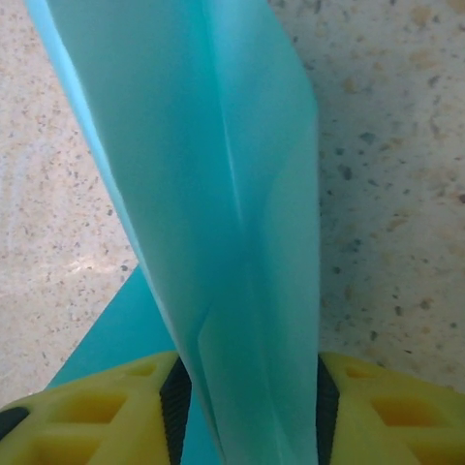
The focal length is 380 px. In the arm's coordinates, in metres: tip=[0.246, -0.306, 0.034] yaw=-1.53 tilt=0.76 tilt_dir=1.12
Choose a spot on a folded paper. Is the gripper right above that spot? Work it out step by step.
Folded paper: pixel (215, 174)
Spot straight below the gripper: (249, 370)
Error right in the picture ≈ -0.006 m
Error up in the picture ≈ 0.048 m
Picture right, in the arm's axes = (cos(yaw), sin(yaw)) = (cos(-1.53), sin(-1.53)) = (0.041, -0.999)
Picture up, in the arm's axes = (-sin(yaw), cos(yaw)) = (0.999, 0.041)
Move = error right × picture right + error up × picture up = -0.006 × (0.041, -0.999) + 0.048 × (0.999, 0.041) = (0.048, 0.008) m
Target = tip + move = (0.246, -0.306) + (0.048, 0.008) = (0.294, -0.298) m
Distance to move = √(0.048² + 0.008²) = 0.049 m
Lined up (within 0.02 m)? 0.049 ≥ 0.02, so no
